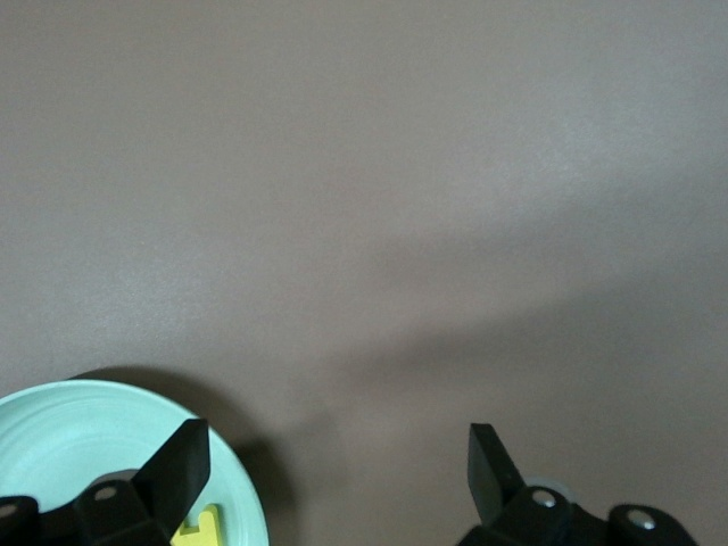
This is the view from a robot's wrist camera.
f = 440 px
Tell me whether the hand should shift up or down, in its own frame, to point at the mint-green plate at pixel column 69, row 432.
down
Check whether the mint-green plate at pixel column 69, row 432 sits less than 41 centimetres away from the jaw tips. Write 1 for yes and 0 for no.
1
